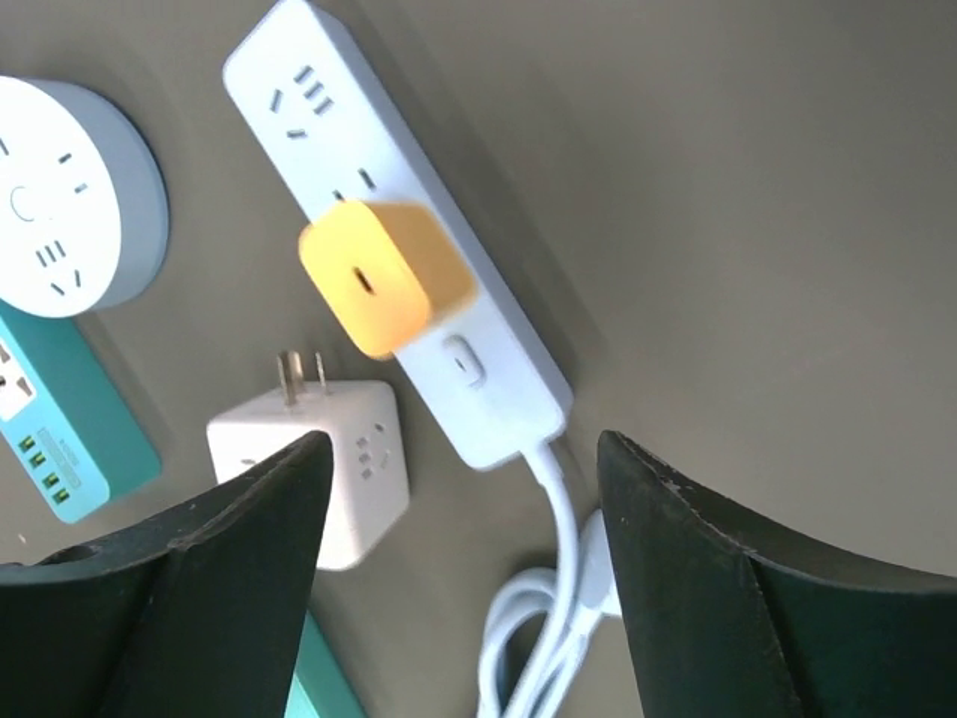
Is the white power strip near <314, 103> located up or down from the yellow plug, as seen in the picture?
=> up
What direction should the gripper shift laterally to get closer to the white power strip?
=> left
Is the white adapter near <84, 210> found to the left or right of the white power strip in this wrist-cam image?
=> left
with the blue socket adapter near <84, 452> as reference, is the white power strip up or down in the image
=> up
